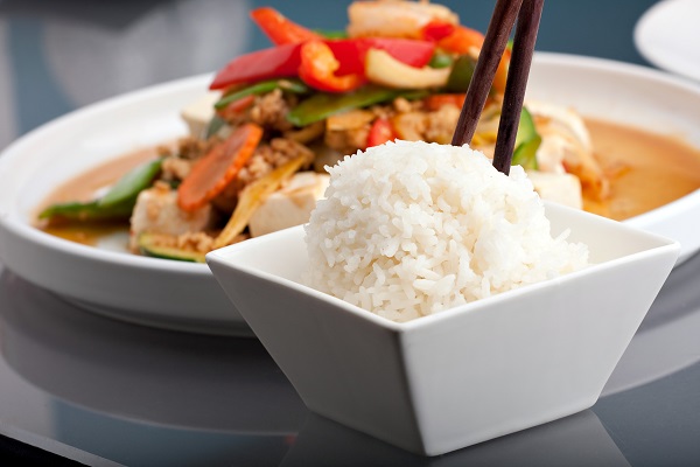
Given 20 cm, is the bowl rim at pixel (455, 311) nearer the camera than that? No
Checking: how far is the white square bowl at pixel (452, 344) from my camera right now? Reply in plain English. About 48.8 cm from the camera.
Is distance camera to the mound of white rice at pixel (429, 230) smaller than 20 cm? No
